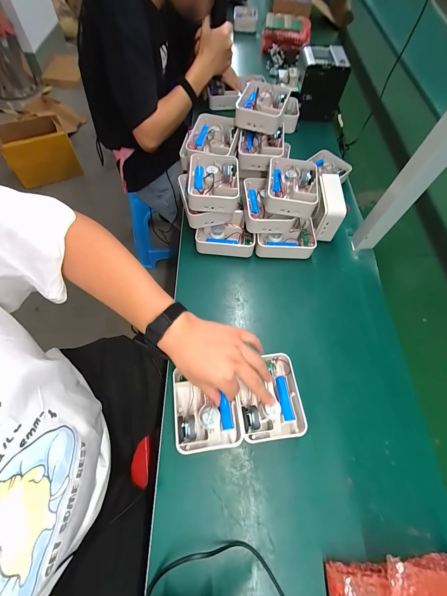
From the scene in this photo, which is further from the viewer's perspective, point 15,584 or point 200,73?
point 200,73

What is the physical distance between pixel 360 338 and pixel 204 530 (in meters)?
0.426

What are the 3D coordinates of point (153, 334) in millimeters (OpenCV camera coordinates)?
(-98, 51, 372)

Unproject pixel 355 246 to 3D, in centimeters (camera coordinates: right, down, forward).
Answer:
(30.4, -11.8, 61.5)

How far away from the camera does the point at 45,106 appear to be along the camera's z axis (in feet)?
5.817

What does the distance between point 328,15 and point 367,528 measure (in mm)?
2199

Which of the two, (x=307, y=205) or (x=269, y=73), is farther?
(x=269, y=73)

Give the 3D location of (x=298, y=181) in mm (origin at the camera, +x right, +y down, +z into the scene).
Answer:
(157, -245, 561)

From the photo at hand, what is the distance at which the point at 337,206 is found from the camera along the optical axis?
1.804ft

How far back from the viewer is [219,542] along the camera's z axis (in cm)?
37.4

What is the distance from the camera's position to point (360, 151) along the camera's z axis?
88.4cm

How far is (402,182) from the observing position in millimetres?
468

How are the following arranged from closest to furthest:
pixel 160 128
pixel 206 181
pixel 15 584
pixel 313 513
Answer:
pixel 15 584
pixel 313 513
pixel 206 181
pixel 160 128

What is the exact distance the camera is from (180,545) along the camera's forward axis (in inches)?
14.75

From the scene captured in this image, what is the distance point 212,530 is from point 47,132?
6.218 feet

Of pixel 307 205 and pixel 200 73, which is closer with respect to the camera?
pixel 307 205

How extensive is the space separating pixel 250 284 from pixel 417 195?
0.340 meters

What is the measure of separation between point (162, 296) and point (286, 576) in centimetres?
41.6

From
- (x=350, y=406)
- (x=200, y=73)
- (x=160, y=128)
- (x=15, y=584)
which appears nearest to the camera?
(x=15, y=584)

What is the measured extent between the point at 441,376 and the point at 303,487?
1.107 feet

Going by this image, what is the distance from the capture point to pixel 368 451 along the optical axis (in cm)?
43.5

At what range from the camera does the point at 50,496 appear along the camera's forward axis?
1.070 ft

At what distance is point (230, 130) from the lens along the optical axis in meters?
0.604
